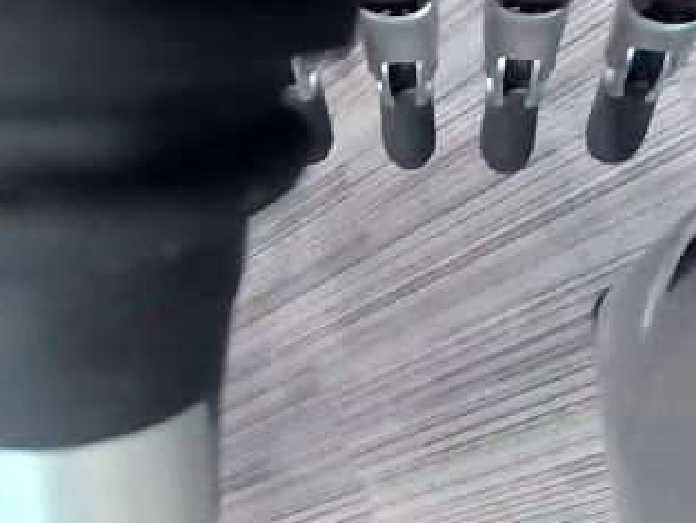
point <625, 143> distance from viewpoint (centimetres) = 18
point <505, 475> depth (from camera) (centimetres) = 57
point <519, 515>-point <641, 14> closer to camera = point <641, 14>
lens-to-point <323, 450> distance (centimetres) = 67
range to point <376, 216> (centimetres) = 63
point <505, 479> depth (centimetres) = 57
